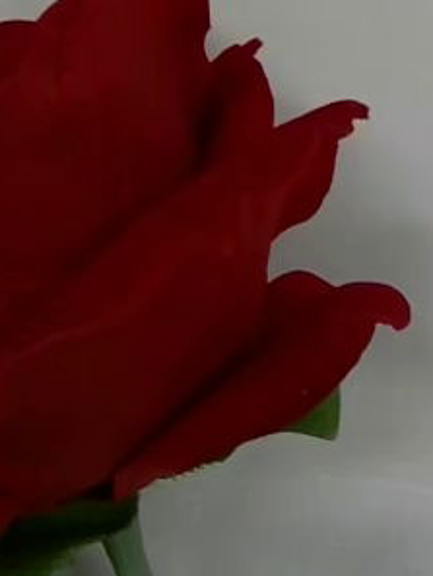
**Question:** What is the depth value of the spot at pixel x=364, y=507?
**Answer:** 14.5 cm.

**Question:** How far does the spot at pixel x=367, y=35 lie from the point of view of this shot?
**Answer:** 13.0 cm.

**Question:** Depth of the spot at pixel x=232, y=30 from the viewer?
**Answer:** 13.0 cm.

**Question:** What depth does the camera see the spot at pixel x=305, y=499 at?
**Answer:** 14.5 cm.

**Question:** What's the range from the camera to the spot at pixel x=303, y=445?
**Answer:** 14.3 cm.

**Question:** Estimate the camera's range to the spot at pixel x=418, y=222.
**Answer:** 13.5 cm.

